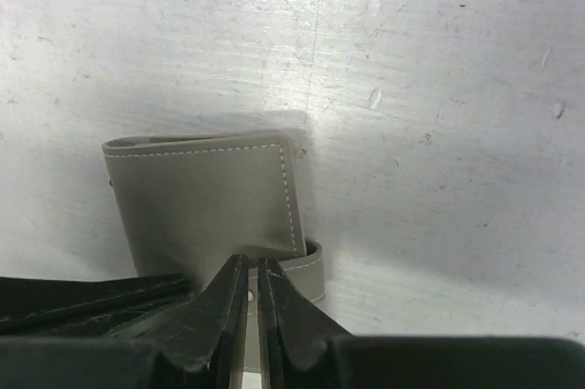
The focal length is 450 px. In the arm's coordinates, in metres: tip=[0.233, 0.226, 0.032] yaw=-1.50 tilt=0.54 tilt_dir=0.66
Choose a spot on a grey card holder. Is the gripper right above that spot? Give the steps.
Grey card holder: at (200, 200)
Going straight down, the gripper lands at: (269, 240)
Gap right in the image ~ -0.026 m
Gap up in the image ~ 0.013 m
Image right, in the arm's axes = (cos(yaw), sin(yaw)) = (cos(-1.50), sin(-1.50)) = (0.071, -0.997)
Image up, in the arm's axes = (-sin(yaw), cos(yaw)) = (0.997, 0.071)
Move = gap right * image right + gap up * image up = -0.026 * (0.071, -0.997) + 0.013 * (0.997, 0.071) = (0.011, 0.027) m
Goal = tip + move = (0.233, 0.226) + (0.011, 0.027) = (0.244, 0.253) m
Distance to move = sqrt(0.011**2 + 0.027**2) = 0.029 m
Lined up (within 0.02 m)? 0.029 >= 0.02, so no
